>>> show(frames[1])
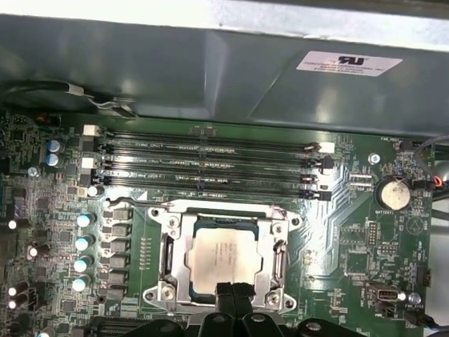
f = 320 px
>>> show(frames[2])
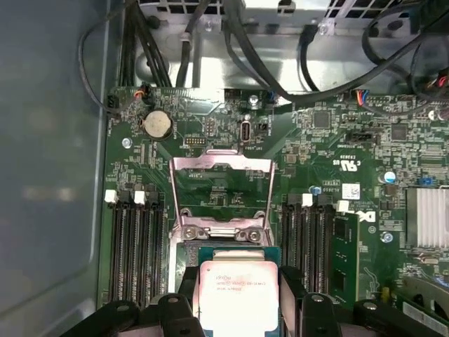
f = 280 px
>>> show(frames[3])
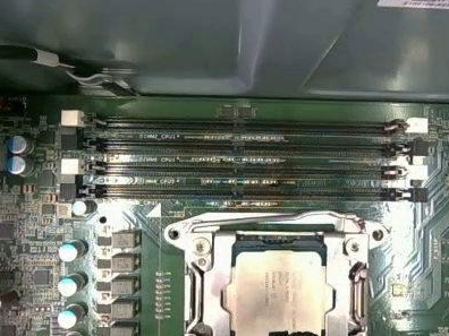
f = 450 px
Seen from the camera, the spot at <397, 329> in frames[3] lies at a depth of 20.3 cm.
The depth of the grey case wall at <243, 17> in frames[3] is 12.3 cm.
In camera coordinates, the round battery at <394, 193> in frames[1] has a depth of 21.6 cm.
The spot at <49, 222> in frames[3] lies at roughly 20.8 cm from the camera.
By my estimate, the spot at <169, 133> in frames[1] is 21.1 cm from the camera.
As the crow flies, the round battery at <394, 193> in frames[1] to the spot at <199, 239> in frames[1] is 13.4 cm.
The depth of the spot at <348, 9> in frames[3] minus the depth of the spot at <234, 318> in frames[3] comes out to -8.7 cm.
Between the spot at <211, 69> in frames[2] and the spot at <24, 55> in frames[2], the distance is 13.3 cm.
